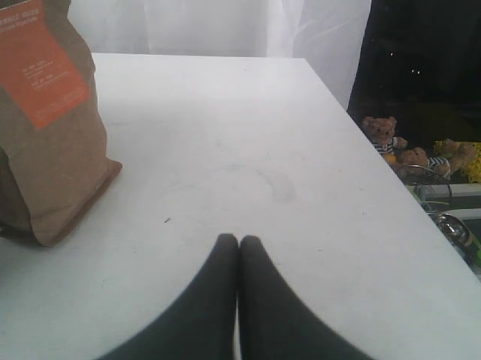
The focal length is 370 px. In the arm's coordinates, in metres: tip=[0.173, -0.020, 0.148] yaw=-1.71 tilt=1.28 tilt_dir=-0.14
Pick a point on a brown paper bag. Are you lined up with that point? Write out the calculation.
Brown paper bag: pixel (55, 169)
Spot straight below the gripper: below the picture
Error right in the picture ≈ -0.146 m
Error up in the picture ≈ 0.162 m
Picture right, in the arm's axes = (cos(yaw), sin(yaw)) = (cos(-1.71), sin(-1.71)) = (-0.139, -0.990)
Picture up, in the arm's axes = (-sin(yaw), cos(yaw)) = (0.990, -0.139)
Move = error right × picture right + error up × picture up = -0.146 × (-0.139, -0.990) + 0.162 × (0.990, -0.139) = (0.181, 0.122) m
New position = tip + move = (0.173, -0.020) + (0.181, 0.122) = (0.354, 0.102) m
Distance to move = √(0.181² + 0.122²) = 0.218 m
Lined up (within 0.02 m)? 0.218 ≥ 0.02, so no
